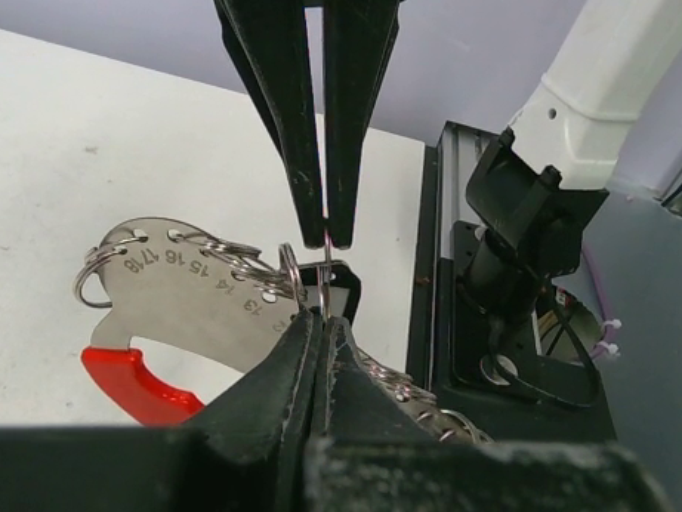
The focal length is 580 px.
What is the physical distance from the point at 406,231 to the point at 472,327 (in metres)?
0.13

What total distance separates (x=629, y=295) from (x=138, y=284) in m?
0.52

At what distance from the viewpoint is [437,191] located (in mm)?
620

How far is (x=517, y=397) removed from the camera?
0.43m

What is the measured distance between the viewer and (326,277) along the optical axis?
0.16 metres

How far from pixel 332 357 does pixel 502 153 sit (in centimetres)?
32.7

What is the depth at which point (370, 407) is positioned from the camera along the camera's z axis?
0.09 meters

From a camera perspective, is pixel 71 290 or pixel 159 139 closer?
pixel 71 290

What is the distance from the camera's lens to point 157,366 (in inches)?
15.12

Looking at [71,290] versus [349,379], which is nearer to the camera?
[349,379]

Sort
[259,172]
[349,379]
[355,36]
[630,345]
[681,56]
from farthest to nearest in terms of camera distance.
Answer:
[681,56], [259,172], [630,345], [355,36], [349,379]

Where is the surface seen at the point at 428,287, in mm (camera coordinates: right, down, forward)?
(76, 28, 504)

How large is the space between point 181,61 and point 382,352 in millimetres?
481

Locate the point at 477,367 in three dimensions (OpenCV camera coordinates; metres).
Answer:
(0.102, 0.083, 0.433)

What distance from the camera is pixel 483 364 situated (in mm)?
433

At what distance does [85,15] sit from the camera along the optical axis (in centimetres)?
70.0

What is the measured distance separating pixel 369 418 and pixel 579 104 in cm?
32.4

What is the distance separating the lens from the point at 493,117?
0.71 metres

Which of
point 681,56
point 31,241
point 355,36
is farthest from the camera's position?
point 681,56

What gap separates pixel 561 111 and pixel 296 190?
0.27 m

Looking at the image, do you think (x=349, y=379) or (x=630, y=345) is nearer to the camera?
(x=349, y=379)

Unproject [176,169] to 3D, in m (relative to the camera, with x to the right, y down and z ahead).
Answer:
(-0.154, -0.081, 0.547)

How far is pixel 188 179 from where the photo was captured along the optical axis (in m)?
0.54
